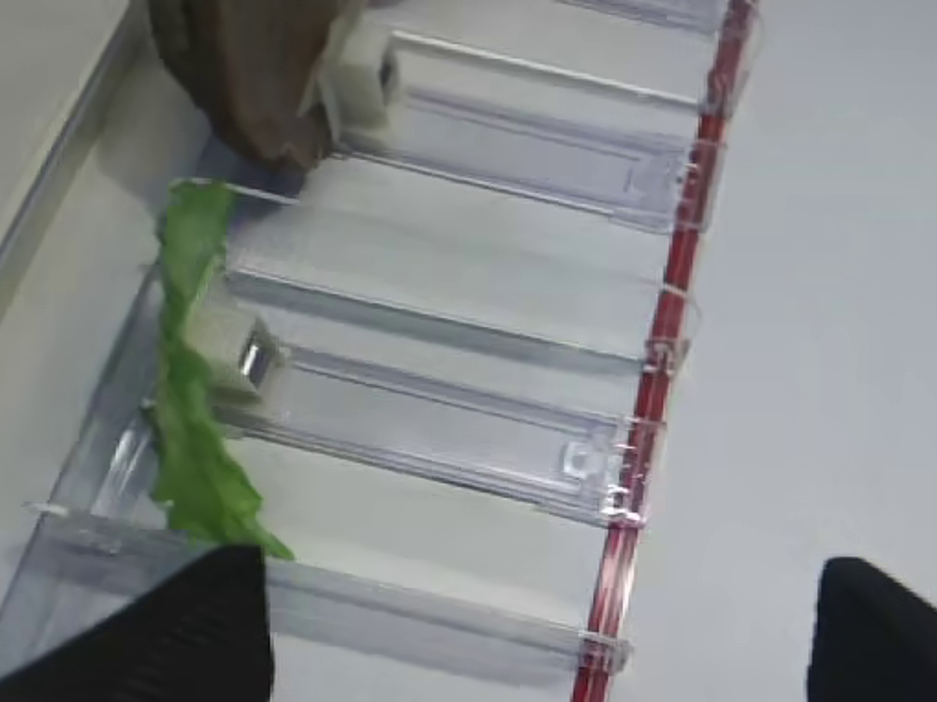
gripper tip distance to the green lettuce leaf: 17.3 centimeters
